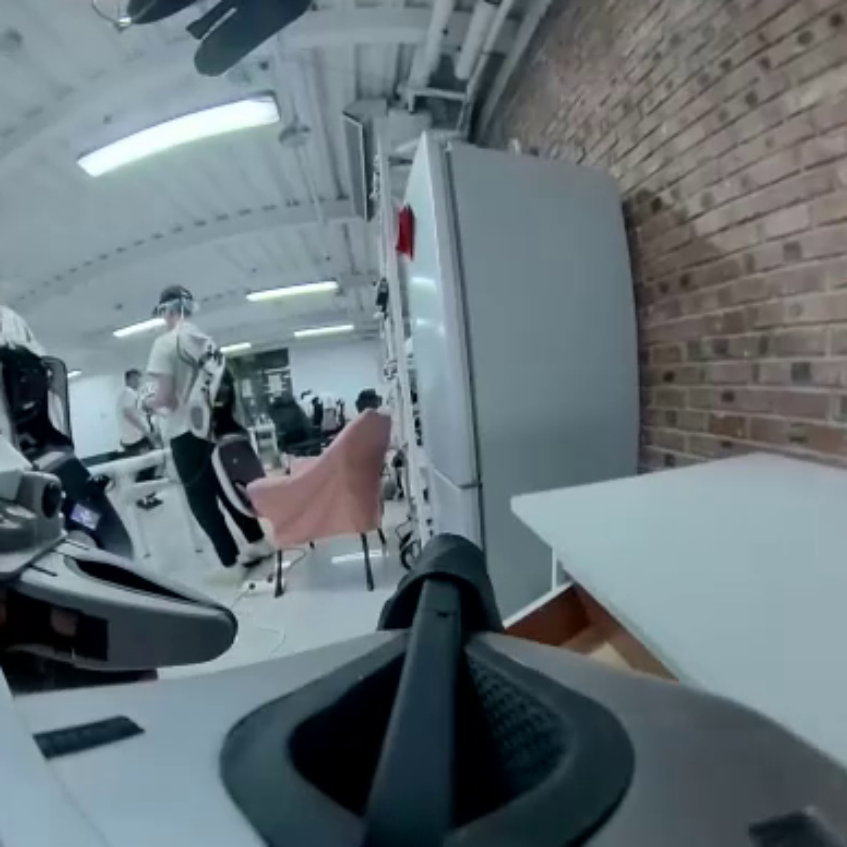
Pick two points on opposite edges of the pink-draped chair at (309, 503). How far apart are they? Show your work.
Real size ≈ 63.0 cm
Opposite edges: (253, 508), (381, 498)
Apparent size = sqrt((381 - 253)^2 + (508 - 498)^2) = 128 px
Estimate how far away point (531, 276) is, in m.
0.697
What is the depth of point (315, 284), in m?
3.552
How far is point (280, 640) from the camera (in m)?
1.210
